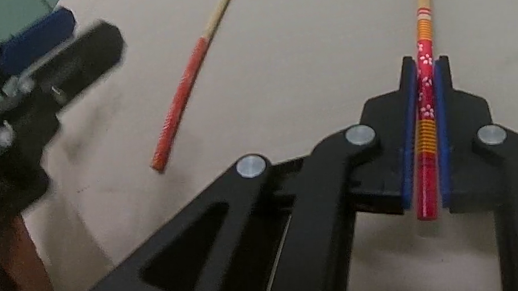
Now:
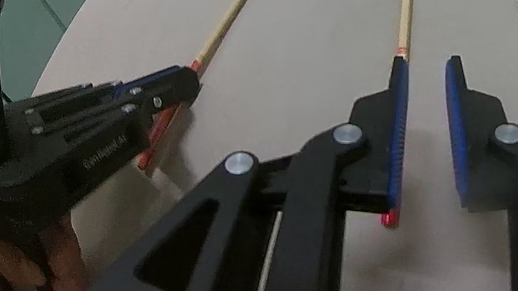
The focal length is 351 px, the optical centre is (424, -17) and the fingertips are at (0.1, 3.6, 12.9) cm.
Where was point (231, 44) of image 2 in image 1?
[233, 12]
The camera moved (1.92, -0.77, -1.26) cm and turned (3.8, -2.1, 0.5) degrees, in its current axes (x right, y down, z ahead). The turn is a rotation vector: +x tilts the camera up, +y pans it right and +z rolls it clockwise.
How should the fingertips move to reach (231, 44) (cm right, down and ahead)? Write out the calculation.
Match in image 1: (233, 12)
Lens distortion: too large to triangulate
Estimated depth ≈ 19.9 cm
Right of the camera ≈ -12.4 cm
Down from the camera ≈ 3.9 cm
Offset = (right, down, depth) - fingertips = (-12.4, 3.9, 19.9) - (0.1, 3.6, 12.9) = (-12.5, 0.3, 7.0) cm
Between the fingers? no
